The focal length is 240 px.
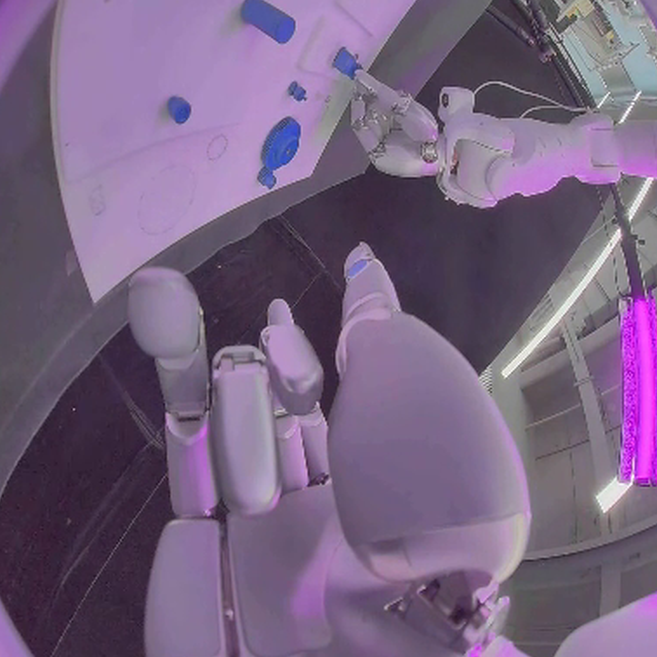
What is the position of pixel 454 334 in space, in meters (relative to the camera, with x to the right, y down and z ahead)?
(0.572, 0.018, 0.970)

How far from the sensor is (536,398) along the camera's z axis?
2142 mm

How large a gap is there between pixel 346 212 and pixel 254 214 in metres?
0.611

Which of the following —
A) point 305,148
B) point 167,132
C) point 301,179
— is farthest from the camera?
point 301,179

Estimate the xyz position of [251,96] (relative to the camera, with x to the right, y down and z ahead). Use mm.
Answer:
(-77, -178, 179)

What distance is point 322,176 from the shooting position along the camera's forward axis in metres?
0.511

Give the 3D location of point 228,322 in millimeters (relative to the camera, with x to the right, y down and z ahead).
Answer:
(-356, -19, 797)

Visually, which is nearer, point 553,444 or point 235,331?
point 235,331

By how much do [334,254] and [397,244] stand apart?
0.270m

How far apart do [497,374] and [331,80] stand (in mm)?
2478

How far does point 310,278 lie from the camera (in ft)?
3.403

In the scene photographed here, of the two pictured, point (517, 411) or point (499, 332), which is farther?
point (517, 411)

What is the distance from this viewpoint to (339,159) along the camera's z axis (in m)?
0.520

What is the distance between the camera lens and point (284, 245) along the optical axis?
102.1 cm

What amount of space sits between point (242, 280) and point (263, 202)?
1.794ft

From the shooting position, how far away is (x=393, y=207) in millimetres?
838

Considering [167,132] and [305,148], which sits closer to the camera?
[167,132]

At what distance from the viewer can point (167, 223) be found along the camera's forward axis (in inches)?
8.06

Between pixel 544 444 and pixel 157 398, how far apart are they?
3.371 m

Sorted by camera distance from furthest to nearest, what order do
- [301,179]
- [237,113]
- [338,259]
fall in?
[338,259]
[301,179]
[237,113]

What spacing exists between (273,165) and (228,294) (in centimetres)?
63.1

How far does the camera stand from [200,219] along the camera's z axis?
0.252 meters

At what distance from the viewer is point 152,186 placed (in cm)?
15.8
